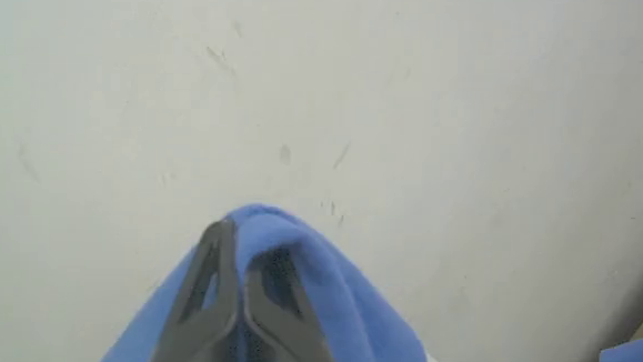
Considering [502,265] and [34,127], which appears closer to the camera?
[34,127]

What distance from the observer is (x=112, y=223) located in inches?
14.15

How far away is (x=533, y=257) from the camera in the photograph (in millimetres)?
688

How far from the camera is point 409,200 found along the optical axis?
50.9 cm

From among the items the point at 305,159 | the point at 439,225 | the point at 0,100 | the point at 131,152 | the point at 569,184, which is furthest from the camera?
the point at 569,184

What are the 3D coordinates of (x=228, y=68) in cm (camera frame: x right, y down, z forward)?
(-6.0, -7.2, 34.5)

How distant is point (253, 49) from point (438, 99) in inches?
7.13

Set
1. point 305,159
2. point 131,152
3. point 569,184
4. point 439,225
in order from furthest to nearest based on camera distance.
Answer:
point 569,184
point 439,225
point 305,159
point 131,152

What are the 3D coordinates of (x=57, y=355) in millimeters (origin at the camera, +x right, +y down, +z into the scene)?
(-198, 132, 395)

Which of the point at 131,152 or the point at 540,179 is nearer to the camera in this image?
the point at 131,152

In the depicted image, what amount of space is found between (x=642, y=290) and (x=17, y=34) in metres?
0.993

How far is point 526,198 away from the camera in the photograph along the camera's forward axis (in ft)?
1.998

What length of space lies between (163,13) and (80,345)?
10.20 inches

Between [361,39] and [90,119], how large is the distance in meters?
0.195

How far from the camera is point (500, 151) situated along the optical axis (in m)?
0.543

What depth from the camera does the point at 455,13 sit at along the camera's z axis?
43.1cm

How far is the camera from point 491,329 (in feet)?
2.388

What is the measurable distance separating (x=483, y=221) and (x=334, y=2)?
31.9cm

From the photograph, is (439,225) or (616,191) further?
(616,191)

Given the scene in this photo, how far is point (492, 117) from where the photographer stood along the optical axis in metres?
0.510

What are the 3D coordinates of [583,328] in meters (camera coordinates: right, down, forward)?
(0.397, 0.224, 0.887)

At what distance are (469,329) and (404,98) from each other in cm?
37.3

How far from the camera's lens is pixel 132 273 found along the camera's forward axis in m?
0.391
